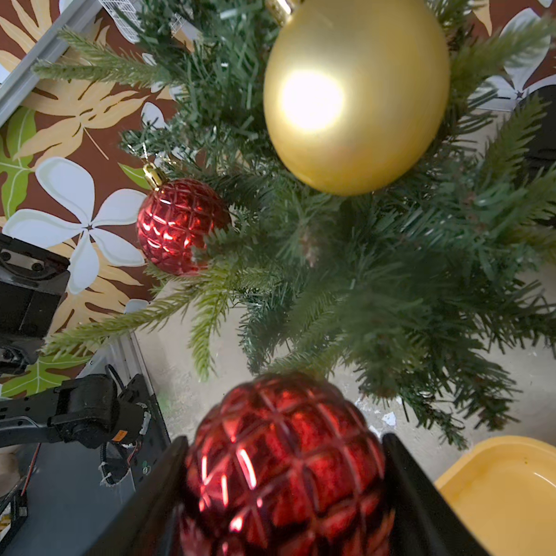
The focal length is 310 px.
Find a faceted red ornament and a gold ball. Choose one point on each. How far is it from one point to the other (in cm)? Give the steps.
Faceted red ornament: at (284, 485), depth ≈ 6.4 cm
Gold ball: at (358, 64), depth ≈ 8.2 cm
Gap across the image ≈ 9.4 cm
Depth gap = 8.2 − 6.4 = 1.8 cm
Total distance = √(gap across the image² + depth gap²) = √(9.4² + 1.8²) = 9.6 cm
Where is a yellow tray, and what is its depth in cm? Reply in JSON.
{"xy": [531, 502], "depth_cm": 26.4}
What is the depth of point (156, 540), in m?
0.060
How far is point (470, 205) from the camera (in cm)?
13.7
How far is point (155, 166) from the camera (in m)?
0.182
